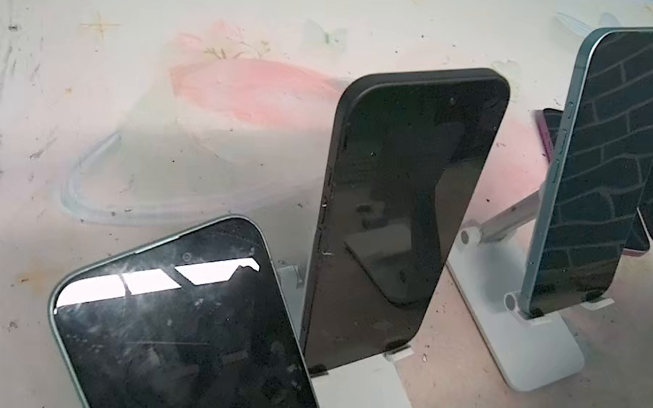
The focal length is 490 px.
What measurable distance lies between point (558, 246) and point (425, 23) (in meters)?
0.34

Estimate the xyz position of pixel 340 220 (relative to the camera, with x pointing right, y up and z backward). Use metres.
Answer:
(0.005, -0.007, -0.189)

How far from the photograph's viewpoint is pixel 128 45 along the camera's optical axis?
0.41m

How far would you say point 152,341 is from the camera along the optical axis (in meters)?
0.15

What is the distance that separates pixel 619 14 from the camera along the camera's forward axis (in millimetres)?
679

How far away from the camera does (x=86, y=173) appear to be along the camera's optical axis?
0.33 meters

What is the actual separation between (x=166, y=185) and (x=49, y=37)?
158mm

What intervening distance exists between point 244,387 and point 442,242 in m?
0.11

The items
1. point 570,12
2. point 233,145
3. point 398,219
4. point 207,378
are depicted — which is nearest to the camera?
point 207,378

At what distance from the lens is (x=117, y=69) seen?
1.275 ft

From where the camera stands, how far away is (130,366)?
14.5 centimetres

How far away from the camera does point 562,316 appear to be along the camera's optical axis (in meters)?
0.35

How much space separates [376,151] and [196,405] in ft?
0.33

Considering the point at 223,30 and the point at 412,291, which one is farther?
the point at 223,30

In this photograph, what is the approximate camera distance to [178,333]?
0.501 ft

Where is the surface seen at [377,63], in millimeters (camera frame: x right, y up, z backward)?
(48, 121, -479)

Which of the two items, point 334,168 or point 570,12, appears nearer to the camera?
point 334,168

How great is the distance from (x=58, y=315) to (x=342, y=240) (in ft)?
0.34

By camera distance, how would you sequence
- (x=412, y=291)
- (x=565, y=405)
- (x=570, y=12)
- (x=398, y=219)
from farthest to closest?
1. (x=570, y=12)
2. (x=565, y=405)
3. (x=412, y=291)
4. (x=398, y=219)

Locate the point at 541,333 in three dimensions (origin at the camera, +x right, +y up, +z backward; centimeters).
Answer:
(15.1, -8.7, -33.3)

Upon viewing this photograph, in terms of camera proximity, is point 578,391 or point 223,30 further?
point 223,30

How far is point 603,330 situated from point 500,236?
0.342 feet

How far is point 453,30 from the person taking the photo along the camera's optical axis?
1.794 ft
